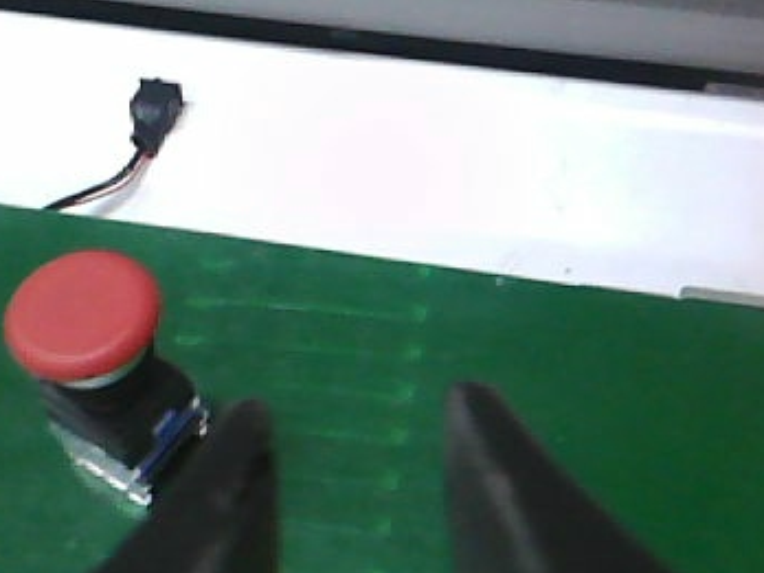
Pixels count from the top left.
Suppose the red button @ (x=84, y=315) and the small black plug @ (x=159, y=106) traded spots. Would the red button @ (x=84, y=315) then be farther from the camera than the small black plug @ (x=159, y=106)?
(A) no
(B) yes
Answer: B
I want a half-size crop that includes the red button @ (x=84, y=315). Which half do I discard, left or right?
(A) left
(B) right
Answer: B
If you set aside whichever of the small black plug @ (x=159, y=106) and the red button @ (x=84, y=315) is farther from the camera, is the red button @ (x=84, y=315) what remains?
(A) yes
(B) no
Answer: A
